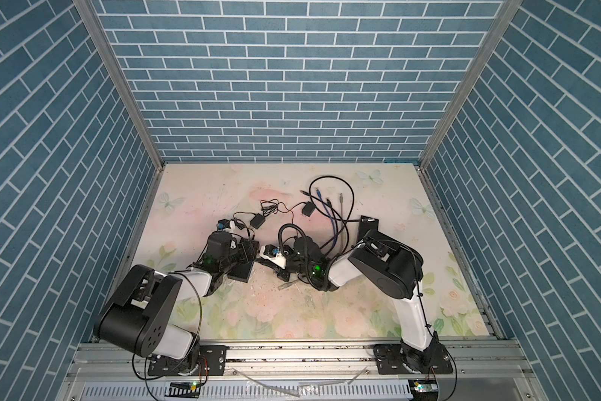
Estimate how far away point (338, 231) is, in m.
1.004
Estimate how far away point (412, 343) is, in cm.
64.4
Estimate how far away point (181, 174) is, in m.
1.217
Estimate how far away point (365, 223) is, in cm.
101.0
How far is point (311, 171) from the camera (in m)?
1.221
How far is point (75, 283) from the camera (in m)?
0.762
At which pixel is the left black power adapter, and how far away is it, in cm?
(258, 220), 103.0 cm
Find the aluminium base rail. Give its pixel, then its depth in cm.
(224, 375), 73.3 cm
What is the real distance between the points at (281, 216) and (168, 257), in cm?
42.6
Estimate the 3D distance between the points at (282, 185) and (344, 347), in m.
0.623
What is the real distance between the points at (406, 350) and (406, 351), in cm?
0.6
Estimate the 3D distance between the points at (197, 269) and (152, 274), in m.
0.153
